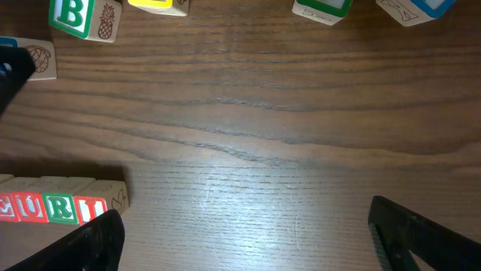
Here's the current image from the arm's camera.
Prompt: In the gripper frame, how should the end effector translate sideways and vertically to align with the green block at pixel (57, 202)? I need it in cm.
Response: 15.6 left, 6.8 down

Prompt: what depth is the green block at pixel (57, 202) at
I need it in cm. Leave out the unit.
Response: 20.7

